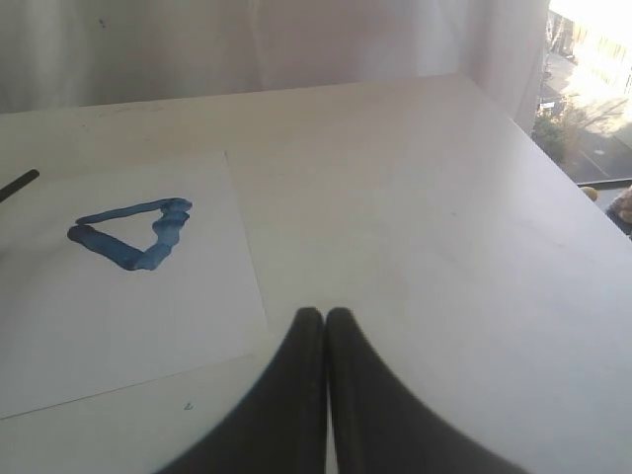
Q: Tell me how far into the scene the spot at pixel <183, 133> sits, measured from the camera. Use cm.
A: 61.0 centimetres
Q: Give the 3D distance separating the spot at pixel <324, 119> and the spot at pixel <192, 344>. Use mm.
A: 369 millimetres
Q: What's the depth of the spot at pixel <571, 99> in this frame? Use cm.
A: 204.0 centimetres
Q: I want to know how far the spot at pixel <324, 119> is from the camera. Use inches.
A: 24.4 inches
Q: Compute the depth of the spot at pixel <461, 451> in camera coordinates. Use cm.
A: 6.2 centimetres
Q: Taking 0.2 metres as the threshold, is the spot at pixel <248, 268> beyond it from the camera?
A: Yes
